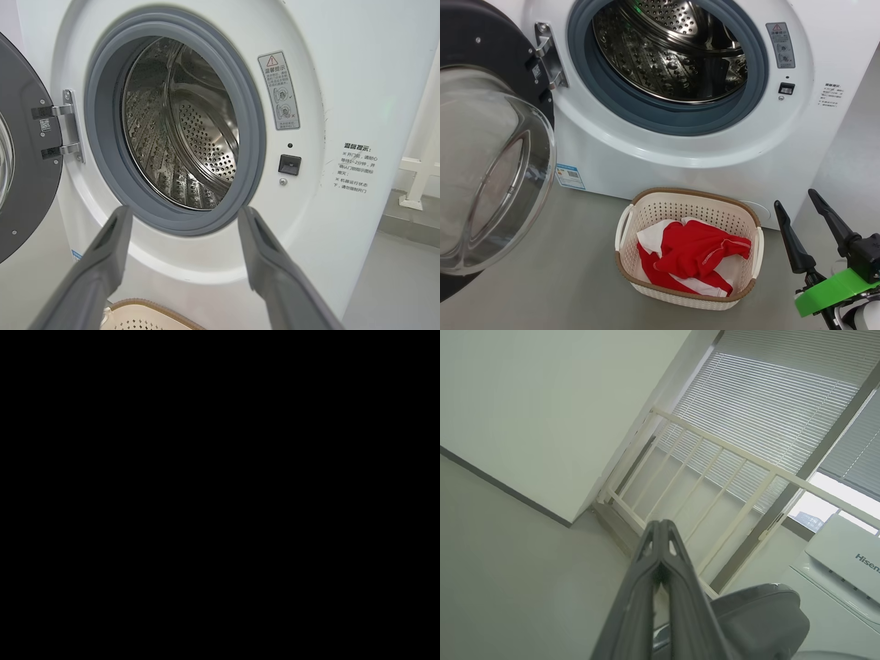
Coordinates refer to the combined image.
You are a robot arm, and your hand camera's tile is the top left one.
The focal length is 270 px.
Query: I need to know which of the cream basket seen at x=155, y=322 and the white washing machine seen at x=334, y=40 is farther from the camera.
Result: cream basket
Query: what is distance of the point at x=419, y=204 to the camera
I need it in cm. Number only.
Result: 112.6
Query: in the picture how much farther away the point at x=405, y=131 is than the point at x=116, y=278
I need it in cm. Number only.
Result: 18.0
